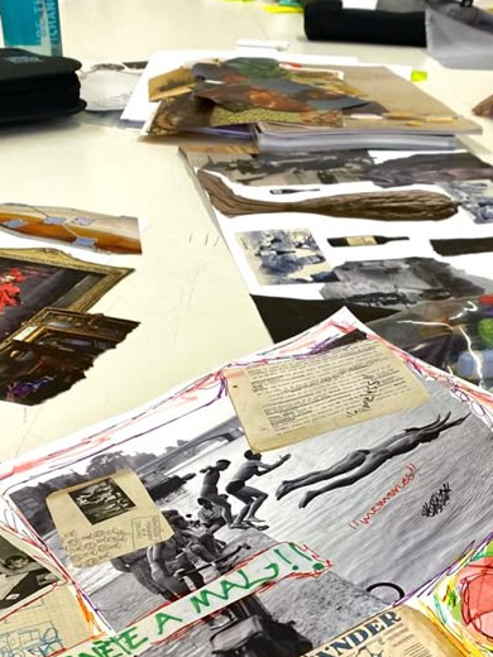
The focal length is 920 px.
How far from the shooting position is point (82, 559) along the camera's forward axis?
0.44m

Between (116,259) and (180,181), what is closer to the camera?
(116,259)

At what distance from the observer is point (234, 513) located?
1.55ft

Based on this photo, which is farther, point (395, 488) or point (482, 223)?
point (482, 223)

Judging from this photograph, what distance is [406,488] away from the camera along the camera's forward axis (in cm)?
49

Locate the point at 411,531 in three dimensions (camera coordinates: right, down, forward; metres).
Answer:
(0.08, 0.10, 0.46)

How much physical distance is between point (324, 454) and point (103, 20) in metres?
1.36

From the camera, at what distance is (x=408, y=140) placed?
1075mm

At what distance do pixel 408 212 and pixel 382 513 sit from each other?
479 mm

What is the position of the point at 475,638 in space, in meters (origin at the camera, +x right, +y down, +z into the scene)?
(0.10, 0.14, 0.39)

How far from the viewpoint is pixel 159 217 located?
88cm

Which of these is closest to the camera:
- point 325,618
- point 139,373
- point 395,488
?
point 325,618

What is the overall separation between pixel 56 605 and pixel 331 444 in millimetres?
183

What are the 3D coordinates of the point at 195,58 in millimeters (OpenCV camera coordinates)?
(-71, -379, 1353)

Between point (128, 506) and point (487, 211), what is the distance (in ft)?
1.83

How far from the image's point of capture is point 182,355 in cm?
65

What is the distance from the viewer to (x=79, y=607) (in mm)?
412

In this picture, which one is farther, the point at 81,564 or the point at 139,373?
the point at 139,373

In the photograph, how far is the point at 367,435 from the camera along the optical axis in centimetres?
53

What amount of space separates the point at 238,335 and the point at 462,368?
17 cm

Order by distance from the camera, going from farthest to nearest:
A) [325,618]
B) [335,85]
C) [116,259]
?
1. [335,85]
2. [116,259]
3. [325,618]

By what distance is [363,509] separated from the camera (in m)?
0.47

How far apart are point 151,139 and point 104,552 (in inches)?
27.7
